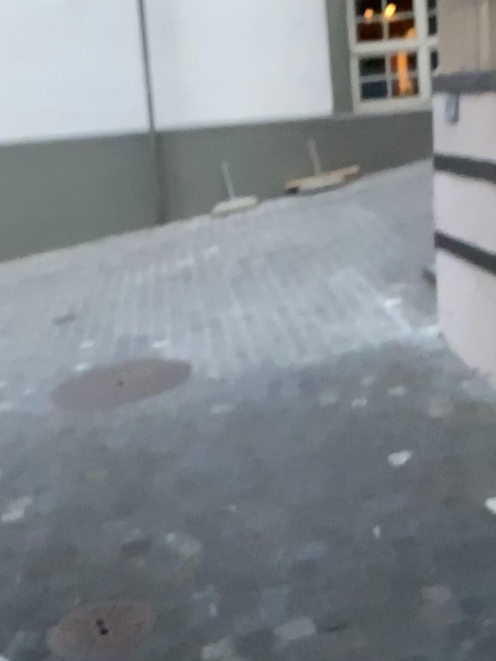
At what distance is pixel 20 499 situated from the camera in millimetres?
3864

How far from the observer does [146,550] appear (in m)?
3.33

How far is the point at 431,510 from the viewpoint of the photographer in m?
3.27

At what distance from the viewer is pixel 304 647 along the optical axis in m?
2.69

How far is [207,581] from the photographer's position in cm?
308

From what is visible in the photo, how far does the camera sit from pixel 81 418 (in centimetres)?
464

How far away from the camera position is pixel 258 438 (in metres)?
4.08

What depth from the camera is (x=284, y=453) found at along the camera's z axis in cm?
389
